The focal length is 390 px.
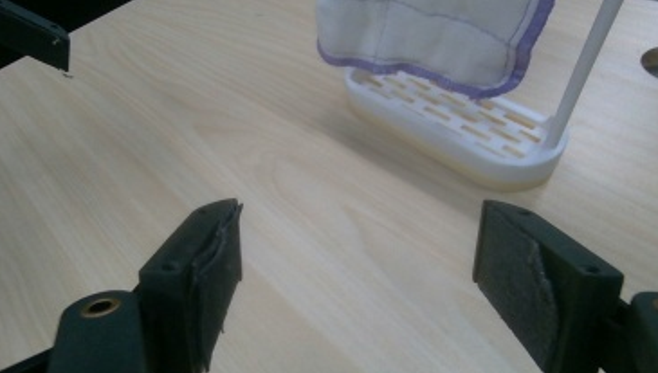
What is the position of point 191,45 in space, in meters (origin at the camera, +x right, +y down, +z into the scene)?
(-0.144, -0.148, 0.413)

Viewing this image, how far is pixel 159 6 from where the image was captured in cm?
48.0

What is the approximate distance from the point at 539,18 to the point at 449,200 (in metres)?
0.11

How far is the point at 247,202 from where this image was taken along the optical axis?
0.27 metres

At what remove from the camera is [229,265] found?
86 mm

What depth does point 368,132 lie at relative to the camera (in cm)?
29.9

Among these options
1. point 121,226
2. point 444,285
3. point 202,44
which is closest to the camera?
point 444,285

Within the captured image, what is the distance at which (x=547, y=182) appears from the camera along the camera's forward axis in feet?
0.82

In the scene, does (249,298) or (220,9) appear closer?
(249,298)

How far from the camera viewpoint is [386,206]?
0.838 feet

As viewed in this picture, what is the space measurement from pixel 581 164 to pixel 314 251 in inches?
7.14

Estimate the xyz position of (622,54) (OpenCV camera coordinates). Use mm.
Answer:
(234, -105, 317)

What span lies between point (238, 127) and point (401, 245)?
169 mm

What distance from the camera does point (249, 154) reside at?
0.30 metres

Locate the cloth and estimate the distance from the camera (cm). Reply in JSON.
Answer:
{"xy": [428, 17], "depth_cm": 21.7}

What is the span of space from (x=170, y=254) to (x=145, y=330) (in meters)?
0.01

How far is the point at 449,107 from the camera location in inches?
11.31

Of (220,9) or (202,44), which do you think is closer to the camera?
(202,44)
